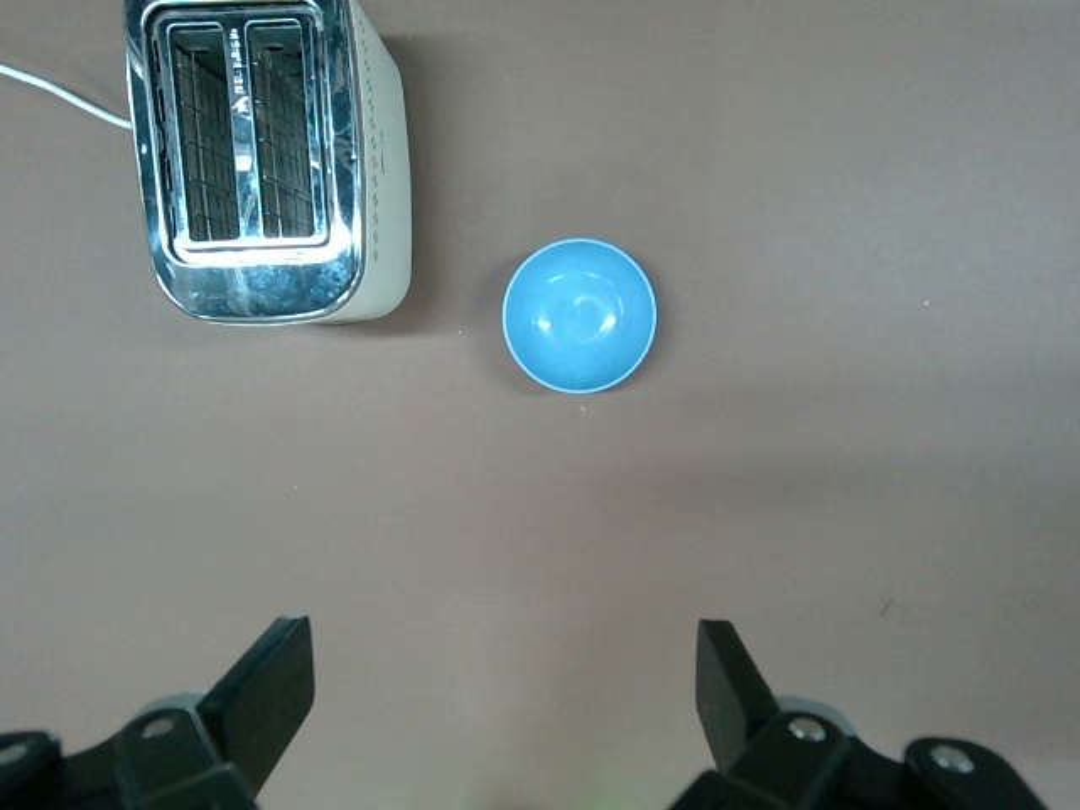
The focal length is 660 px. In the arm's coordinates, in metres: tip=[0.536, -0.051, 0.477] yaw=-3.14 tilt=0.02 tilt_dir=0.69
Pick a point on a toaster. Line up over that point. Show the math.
Toaster: pixel (267, 102)
Spot straight below the gripper: (544, 425)
Offset right in the picture ≈ -0.188 m
Offset up in the picture ≈ 0.253 m
Picture right, in the arm's axes = (cos(yaw), sin(yaw)) = (cos(-3.14), sin(-3.14)) = (-1.000, -0.002)
Picture up, in the arm's axes = (-sin(yaw), cos(yaw)) = (0.002, -1.000)
Move = offset right × picture right + offset up × picture up = -0.188 × (-1.000, -0.002) + 0.253 × (0.002, -1.000) = (0.189, -0.253) m
New position = tip + move = (0.536, -0.051) + (0.189, -0.253) = (0.725, -0.304) m
Length of the move = √(0.189² + (-0.253)²) = 0.316 m
Lined up before the move (within 0.02 m)? 0.316 ≥ 0.02, so no
